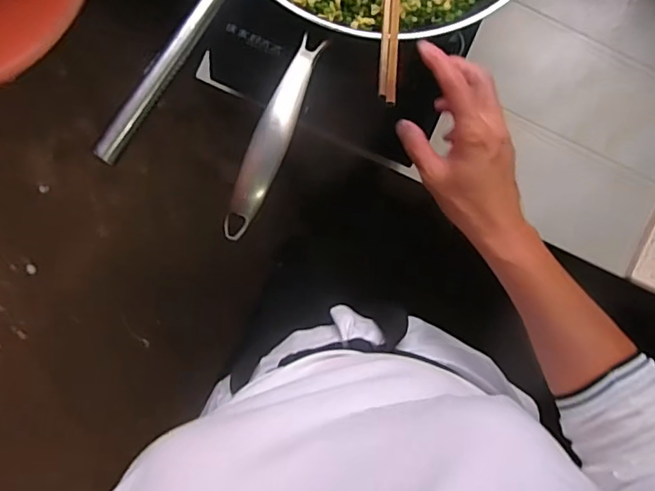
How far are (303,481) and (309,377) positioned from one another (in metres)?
0.108

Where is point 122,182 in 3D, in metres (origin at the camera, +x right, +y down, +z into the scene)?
(-0.531, -0.166, 1.449)

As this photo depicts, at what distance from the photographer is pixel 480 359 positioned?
52.2cm

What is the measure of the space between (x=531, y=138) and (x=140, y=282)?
45.56 inches

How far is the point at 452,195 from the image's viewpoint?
1.404 feet

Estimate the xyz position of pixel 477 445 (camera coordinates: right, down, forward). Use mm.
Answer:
(77, 102, 266)

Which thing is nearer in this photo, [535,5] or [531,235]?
[531,235]

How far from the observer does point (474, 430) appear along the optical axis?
10.86 inches

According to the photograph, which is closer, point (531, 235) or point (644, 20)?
point (531, 235)

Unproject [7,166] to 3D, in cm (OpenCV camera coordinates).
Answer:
(-77.5, -19.1, 137.5)

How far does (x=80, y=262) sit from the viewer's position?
145.9 cm

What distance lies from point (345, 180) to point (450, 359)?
2.604 feet

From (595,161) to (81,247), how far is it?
125.6 centimetres

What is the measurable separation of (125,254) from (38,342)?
1.009 ft

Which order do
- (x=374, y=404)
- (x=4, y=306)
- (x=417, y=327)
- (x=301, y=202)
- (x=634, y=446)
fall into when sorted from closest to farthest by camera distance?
(x=374, y=404) → (x=634, y=446) → (x=417, y=327) → (x=301, y=202) → (x=4, y=306)

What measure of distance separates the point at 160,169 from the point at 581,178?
1.105m

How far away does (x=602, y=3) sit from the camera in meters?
0.706

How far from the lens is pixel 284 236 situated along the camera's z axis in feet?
4.190

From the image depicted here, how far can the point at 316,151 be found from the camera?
1.223m

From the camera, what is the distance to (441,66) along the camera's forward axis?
412mm

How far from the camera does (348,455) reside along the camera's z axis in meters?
0.281

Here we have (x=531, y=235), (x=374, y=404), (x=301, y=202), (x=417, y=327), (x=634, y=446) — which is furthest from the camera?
(x=301, y=202)

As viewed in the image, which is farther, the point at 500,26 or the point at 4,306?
the point at 4,306
